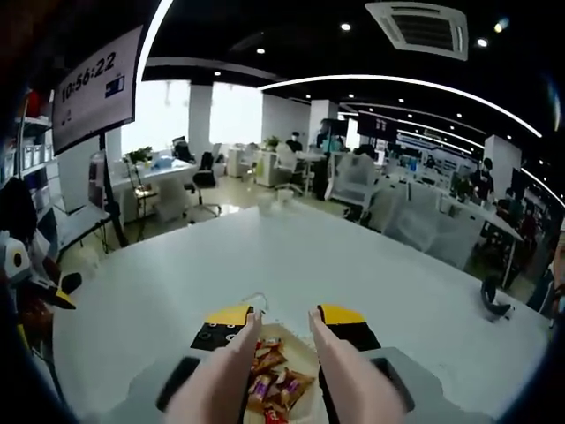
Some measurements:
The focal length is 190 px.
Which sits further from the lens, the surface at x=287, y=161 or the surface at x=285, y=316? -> surface at x=287, y=161
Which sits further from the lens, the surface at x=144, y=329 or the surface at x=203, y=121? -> surface at x=203, y=121
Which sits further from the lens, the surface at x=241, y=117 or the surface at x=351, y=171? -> surface at x=241, y=117
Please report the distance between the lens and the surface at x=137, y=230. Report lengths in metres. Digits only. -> 2.02
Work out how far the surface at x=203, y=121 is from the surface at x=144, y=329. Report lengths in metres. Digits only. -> 4.97
